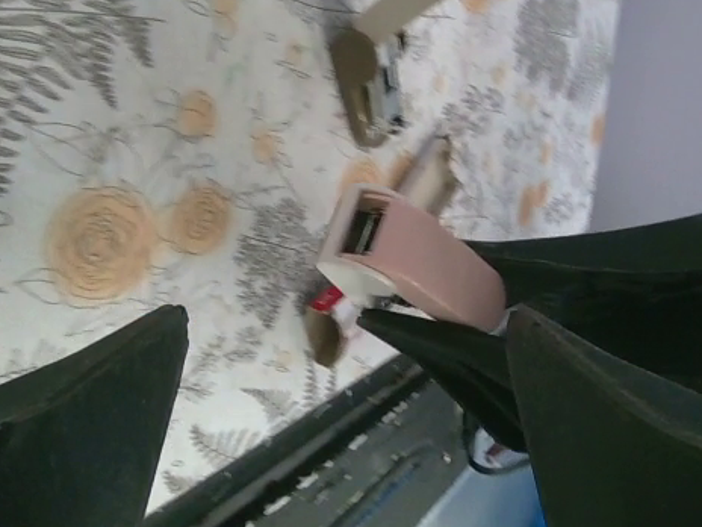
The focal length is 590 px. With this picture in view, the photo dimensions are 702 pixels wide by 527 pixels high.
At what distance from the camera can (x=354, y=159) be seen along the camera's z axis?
0.983ft

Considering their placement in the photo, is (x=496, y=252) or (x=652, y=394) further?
(x=496, y=252)

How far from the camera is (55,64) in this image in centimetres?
16.9

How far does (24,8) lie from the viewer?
6.26 inches

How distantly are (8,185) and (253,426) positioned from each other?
0.158 meters

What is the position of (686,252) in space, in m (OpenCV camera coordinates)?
(0.098, -0.003, 0.169)

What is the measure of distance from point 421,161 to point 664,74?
49.6 cm

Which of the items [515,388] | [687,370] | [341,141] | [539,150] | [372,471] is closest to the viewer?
[515,388]

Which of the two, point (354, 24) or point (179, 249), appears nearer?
point (179, 249)

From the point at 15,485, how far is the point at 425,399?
371 millimetres

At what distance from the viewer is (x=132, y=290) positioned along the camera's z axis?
8.21 inches

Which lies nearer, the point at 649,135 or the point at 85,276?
the point at 85,276

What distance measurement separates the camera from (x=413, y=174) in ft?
1.123

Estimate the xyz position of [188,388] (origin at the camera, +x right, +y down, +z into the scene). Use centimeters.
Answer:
(-6.6, 5.0, 24.0)

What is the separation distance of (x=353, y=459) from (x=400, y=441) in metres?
0.056

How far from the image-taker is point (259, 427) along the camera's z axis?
0.283 meters

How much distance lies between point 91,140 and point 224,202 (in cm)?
6.1

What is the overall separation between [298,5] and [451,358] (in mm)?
157

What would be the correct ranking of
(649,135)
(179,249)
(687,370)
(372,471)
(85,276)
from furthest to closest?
(649,135), (372,471), (179,249), (85,276), (687,370)

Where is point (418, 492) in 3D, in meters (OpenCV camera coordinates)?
(0.051, 0.172, 0.446)

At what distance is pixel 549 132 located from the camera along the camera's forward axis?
0.535 metres

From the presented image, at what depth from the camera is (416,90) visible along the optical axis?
13.14 inches

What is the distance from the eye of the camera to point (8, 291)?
0.173 metres
